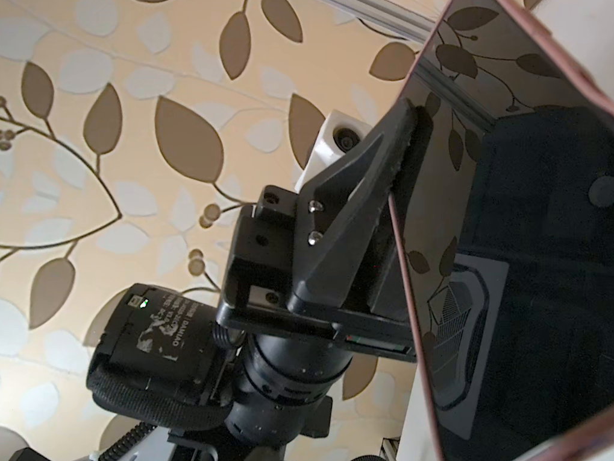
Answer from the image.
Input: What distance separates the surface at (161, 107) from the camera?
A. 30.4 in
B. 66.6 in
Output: A
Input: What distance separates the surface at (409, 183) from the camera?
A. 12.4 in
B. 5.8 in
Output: B
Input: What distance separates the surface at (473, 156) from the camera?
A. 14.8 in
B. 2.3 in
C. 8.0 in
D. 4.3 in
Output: D
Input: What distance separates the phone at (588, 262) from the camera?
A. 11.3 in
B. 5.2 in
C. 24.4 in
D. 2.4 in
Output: D
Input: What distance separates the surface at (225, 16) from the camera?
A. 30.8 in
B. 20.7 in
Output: A
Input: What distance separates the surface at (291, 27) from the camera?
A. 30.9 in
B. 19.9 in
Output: A
